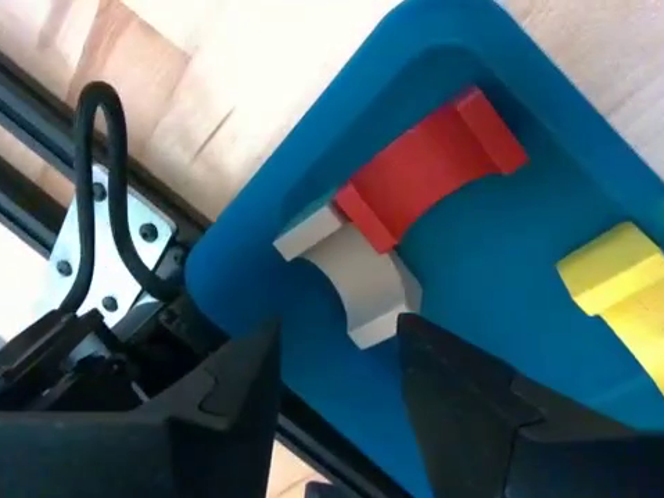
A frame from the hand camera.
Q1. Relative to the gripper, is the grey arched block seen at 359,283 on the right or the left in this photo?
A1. right

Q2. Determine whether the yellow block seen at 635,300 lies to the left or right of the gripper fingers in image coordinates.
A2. right

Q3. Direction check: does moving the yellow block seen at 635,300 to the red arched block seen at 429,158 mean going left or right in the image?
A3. left

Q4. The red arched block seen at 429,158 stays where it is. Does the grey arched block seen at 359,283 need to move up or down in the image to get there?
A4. up

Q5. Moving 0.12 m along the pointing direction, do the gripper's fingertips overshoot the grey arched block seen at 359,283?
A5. Yep

